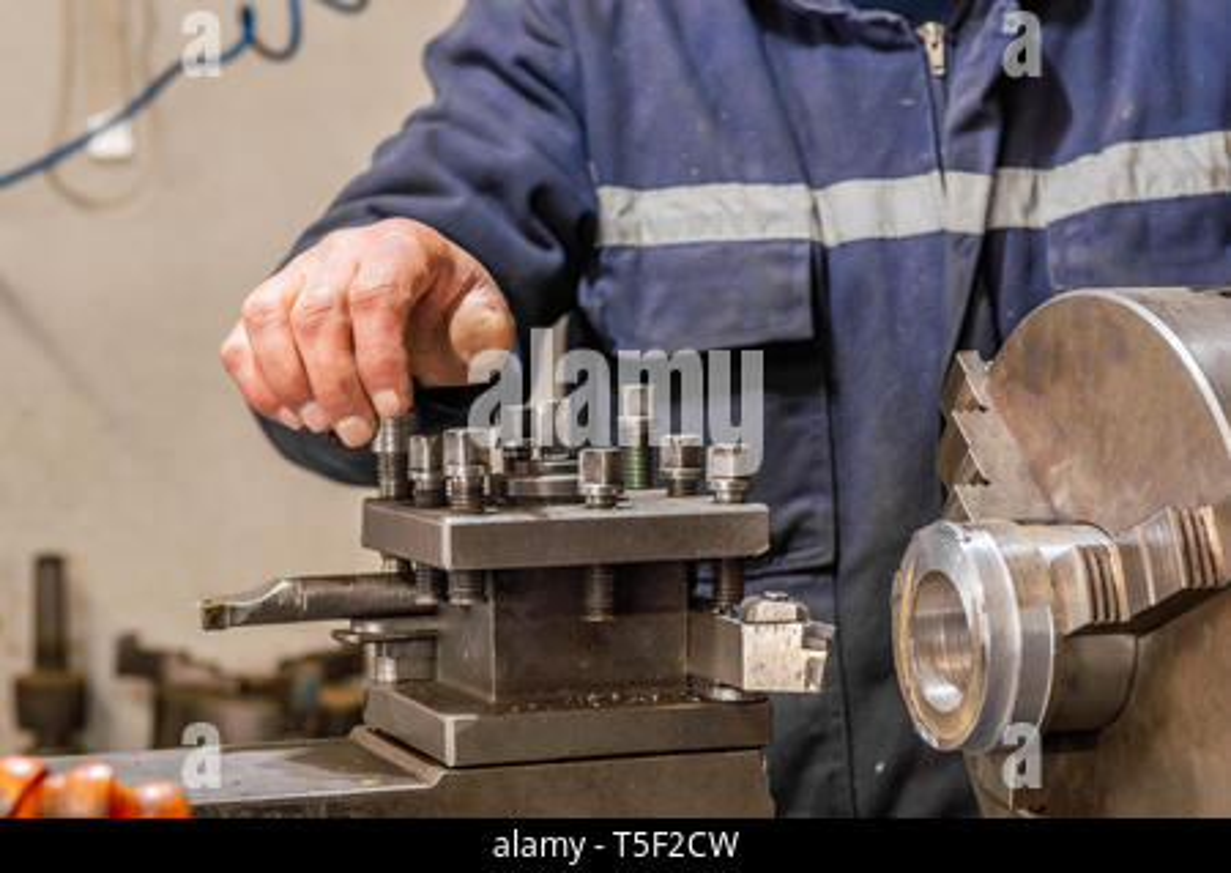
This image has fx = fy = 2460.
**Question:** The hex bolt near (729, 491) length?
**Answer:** Measured end to end, the hex bolt near (729, 491) is approximately 6.2 cm.

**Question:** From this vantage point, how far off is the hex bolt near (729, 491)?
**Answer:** From the look of it, the hex bolt near (729, 491) is 93.3 cm from the camera.

